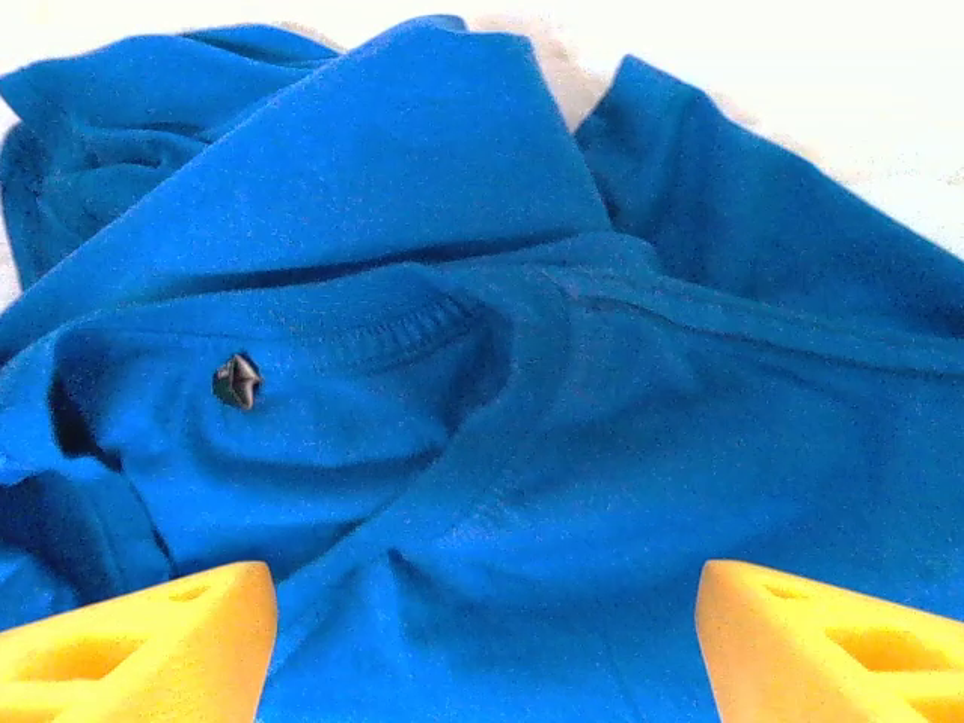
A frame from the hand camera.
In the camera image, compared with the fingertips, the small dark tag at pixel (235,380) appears higher.
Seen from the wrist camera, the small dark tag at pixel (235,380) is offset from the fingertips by 7.4 centimeters to the left.
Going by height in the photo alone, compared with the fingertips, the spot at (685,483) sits higher.
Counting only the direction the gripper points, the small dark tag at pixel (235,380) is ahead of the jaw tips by 8.8 centimeters.
